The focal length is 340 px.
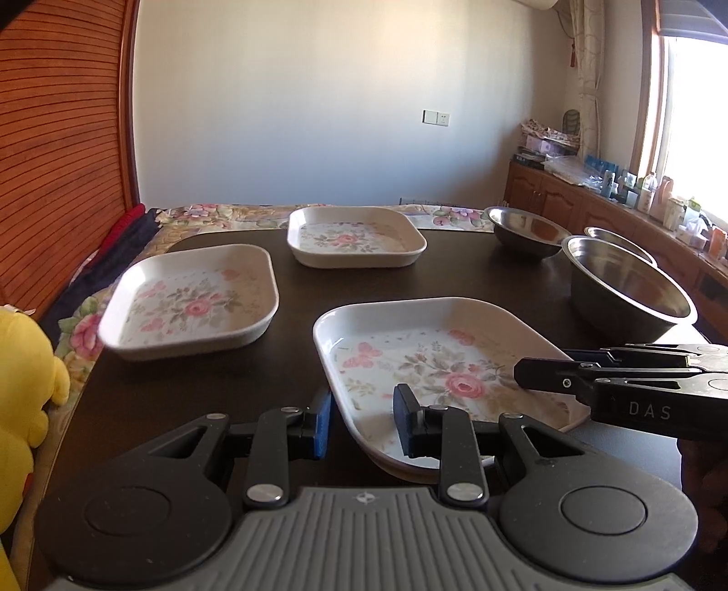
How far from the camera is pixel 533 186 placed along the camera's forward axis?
1848mm

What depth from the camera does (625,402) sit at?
0.12m

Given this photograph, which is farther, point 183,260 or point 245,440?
point 183,260

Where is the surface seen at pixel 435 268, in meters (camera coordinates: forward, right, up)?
(0.355, 0.072, 0.050)

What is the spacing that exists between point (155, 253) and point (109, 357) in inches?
29.94

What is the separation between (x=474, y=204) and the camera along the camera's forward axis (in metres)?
2.21

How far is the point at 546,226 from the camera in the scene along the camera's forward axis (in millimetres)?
436

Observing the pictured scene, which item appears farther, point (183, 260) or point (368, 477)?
point (183, 260)

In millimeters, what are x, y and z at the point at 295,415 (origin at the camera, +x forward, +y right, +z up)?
(100, -22, -31)

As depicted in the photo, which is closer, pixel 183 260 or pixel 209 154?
pixel 183 260

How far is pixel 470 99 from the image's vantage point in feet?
5.86

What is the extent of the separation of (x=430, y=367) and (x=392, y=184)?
2056 millimetres

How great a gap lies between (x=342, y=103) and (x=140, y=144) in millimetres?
1303

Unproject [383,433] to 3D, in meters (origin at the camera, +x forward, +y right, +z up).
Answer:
(0.153, 0.008, -0.056)

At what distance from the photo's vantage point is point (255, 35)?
4.496 ft

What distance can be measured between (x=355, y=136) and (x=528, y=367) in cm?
201.4

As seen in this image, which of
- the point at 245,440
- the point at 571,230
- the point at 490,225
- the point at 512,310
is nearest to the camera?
the point at 245,440

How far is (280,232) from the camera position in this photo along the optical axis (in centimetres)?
40.5

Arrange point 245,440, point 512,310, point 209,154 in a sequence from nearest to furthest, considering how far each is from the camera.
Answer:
point 245,440
point 512,310
point 209,154

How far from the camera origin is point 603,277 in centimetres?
32.9

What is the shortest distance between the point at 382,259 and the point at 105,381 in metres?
0.27

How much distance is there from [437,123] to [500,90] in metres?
0.53

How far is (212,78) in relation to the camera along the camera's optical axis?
4.828 feet
